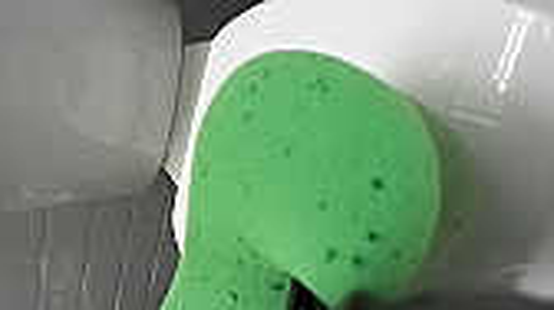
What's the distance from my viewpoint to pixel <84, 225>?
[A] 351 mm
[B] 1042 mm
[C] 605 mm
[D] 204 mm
[C] 605 mm

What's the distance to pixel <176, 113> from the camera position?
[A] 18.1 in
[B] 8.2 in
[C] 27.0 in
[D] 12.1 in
[A] 18.1 in

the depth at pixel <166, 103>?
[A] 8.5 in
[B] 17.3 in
[B] 17.3 in

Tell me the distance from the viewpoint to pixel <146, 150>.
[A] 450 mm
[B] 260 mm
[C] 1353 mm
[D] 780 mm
[A] 450 mm

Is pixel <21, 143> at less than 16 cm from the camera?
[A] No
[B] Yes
[A] No

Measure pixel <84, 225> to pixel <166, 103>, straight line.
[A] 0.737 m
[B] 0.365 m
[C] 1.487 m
[B] 0.365 m

